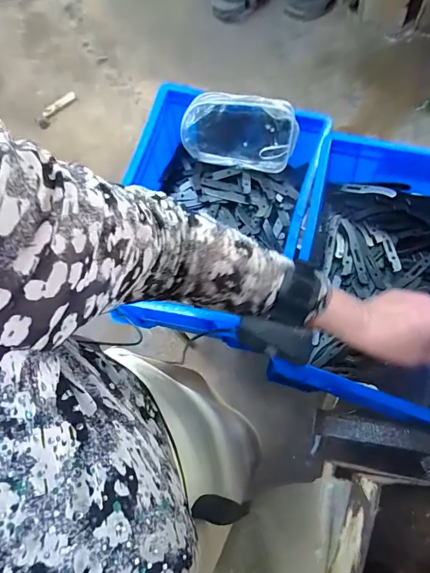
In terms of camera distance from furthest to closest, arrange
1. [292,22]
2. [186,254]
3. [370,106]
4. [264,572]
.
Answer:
[292,22] → [370,106] → [264,572] → [186,254]

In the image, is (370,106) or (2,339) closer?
(2,339)

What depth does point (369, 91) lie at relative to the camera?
1.77 m

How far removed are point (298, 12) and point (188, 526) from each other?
2313 mm

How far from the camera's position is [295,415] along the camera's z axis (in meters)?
1.12

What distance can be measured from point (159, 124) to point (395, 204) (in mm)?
445

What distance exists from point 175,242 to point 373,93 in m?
1.89

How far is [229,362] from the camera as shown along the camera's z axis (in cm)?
122.6

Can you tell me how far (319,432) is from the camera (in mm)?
484

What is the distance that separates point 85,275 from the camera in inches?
7.33

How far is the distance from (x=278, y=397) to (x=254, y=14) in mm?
1918

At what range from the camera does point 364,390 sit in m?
0.43

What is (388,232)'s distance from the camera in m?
0.62

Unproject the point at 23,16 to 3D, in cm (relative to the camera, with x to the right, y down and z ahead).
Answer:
(-101.9, -143.4, 220.0)

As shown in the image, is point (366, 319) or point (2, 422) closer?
point (2, 422)

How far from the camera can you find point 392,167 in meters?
0.61

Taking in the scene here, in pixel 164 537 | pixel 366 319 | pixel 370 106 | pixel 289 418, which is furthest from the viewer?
pixel 370 106

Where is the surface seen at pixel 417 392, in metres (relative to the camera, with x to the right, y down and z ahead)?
(0.317, 0.167, 0.512)

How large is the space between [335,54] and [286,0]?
0.35 metres

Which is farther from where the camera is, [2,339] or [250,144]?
[250,144]

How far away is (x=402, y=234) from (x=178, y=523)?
1.962 ft

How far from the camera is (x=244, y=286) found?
12.54 inches

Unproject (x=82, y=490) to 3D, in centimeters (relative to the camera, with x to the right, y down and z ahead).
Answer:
(-5.7, 9.0, 15.0)
